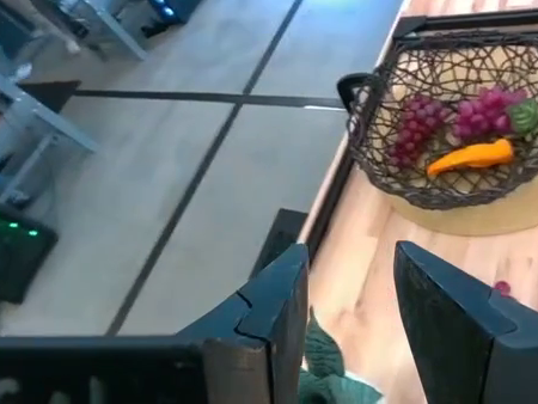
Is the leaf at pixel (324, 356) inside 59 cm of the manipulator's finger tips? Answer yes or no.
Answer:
Yes.
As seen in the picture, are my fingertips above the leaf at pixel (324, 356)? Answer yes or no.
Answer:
Yes.
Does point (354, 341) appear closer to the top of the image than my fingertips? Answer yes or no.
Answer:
No.
